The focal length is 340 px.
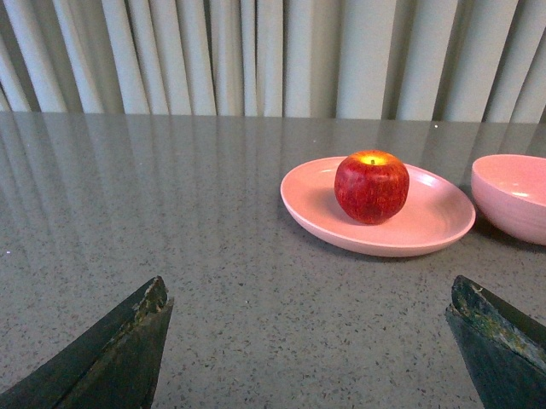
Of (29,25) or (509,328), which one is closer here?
(509,328)

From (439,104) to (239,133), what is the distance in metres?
0.438

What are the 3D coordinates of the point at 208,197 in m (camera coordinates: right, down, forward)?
(-0.076, -0.014, 0.404)

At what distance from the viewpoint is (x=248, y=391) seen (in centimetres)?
19.4

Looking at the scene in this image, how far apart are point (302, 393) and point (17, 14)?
0.807 metres

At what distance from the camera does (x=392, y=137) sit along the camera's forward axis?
0.629 meters

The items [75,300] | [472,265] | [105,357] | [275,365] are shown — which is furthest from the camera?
[472,265]

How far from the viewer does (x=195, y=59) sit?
0.664 m

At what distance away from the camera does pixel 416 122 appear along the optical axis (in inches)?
28.33

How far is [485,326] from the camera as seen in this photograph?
8.4 centimetres

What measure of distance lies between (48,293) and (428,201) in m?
0.375

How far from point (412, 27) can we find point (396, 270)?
0.560 m

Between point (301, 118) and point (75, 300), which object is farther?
point (301, 118)

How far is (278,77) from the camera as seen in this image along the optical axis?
2.242ft

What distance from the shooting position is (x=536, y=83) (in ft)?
2.205

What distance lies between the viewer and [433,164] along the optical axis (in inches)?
20.38

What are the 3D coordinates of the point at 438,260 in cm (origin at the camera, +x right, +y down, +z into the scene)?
(14.8, 4.6, 30.3)

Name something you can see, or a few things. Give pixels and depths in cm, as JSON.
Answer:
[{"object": "apple", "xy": [371, 187], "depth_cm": 30.8}]
